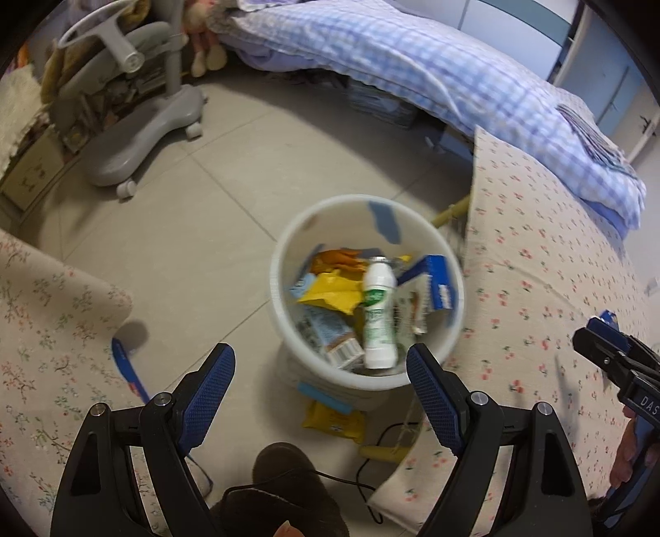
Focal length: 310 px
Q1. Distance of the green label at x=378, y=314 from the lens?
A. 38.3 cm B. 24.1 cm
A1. B

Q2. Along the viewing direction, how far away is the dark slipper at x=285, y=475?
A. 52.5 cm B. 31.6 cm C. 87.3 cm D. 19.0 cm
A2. B

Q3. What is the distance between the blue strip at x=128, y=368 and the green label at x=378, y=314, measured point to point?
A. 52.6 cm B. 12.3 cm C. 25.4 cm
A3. A

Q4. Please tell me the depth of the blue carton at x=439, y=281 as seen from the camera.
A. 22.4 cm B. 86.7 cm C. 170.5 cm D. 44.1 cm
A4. A

